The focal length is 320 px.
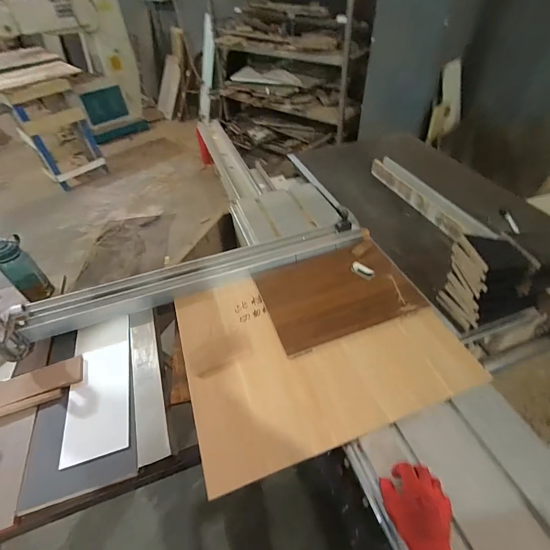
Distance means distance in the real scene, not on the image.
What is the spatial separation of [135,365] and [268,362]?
1.140 ft

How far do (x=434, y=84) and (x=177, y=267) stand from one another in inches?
79.14

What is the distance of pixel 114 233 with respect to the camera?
2413 millimetres

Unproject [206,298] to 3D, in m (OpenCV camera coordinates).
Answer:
(-0.207, 0.071, 0.958)

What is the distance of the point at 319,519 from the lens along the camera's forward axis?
1204 millimetres

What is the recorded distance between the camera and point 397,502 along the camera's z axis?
51.5 cm

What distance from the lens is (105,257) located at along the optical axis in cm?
224.7

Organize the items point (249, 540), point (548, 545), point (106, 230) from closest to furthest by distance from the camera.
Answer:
point (548, 545)
point (249, 540)
point (106, 230)

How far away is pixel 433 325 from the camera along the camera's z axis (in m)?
0.82

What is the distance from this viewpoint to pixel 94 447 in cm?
72.4

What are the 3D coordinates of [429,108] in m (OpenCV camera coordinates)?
(0.992, -1.073, 2.054)

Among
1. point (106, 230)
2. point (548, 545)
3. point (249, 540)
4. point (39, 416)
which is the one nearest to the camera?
point (548, 545)

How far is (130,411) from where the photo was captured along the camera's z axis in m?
0.77

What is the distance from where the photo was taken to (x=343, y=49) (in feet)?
7.14

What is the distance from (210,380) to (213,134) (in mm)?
1626

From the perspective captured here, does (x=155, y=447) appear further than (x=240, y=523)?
No

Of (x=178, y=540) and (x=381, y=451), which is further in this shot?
(x=178, y=540)

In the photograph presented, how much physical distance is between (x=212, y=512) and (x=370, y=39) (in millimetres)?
2726

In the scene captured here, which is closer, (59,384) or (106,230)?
(59,384)

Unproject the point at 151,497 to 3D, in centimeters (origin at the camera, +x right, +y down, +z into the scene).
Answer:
(-47.9, 86.6, 124.0)

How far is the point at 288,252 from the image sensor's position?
101.6cm

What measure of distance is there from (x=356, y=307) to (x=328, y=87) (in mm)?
2242

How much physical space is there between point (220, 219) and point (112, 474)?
4.648 ft
